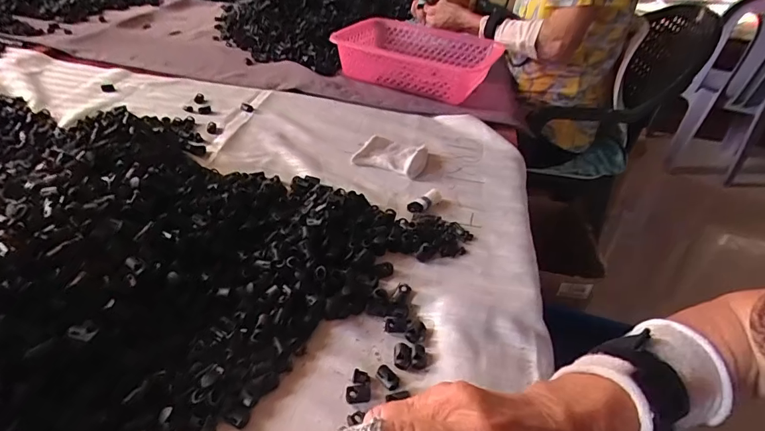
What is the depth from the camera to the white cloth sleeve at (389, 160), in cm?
60.7
